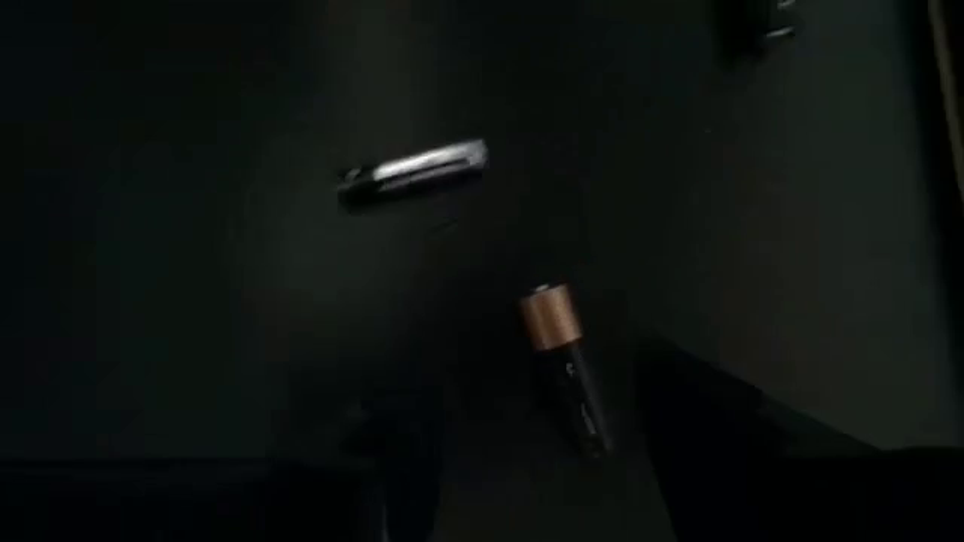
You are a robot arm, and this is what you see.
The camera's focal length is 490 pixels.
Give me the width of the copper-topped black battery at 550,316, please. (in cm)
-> 1.5 centimetres
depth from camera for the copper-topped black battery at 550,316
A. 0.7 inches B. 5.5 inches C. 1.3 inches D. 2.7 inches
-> B
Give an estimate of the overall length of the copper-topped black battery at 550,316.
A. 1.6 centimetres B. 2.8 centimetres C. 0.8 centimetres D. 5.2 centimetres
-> D
